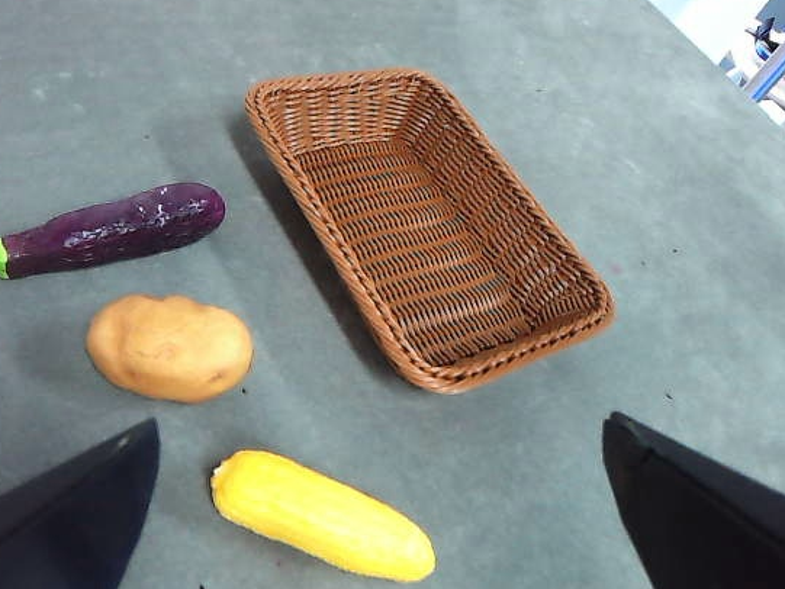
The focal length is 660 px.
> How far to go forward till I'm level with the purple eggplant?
~31.0 centimeters
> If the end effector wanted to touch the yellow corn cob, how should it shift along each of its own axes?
left: 3.4 centimeters, down: 16.4 centimeters, forward: 18.7 centimeters
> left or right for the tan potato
left
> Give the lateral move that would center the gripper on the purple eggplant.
left: 18.6 centimeters
